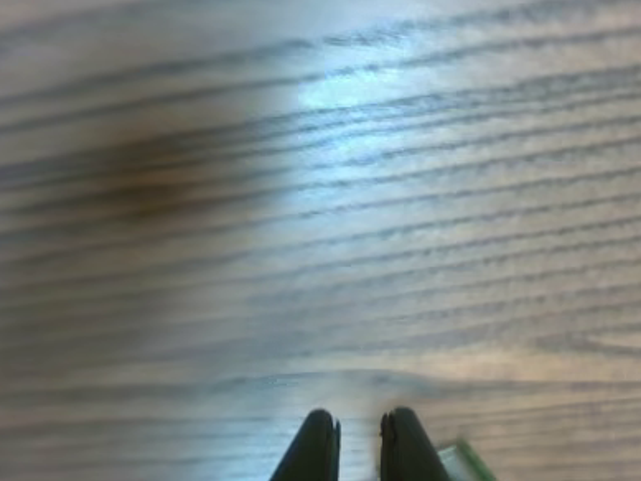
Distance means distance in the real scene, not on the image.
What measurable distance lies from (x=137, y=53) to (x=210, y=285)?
61 millimetres

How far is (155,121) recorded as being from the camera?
137mm

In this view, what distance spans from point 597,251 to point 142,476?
0.491 ft

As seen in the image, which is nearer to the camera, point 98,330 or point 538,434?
point 98,330

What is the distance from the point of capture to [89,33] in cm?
13.2

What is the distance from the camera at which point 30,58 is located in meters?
0.13

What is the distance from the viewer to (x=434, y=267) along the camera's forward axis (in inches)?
6.05

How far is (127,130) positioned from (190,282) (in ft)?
0.14

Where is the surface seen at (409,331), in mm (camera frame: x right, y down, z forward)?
(26, 27, 156)

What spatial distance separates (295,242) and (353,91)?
43mm

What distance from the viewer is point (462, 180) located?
15.1 cm

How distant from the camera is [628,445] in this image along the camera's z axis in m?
0.17

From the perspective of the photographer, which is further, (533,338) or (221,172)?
(533,338)

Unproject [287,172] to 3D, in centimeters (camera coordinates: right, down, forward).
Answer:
(-0.9, -1.8, 14.4)

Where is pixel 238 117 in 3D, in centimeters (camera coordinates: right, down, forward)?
(-2.1, -3.1, 14.0)

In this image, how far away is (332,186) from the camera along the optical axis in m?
0.15

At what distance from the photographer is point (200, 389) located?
5.87 inches

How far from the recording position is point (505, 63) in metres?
0.15

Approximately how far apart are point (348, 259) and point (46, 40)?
0.09 m

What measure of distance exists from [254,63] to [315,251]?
0.169 ft
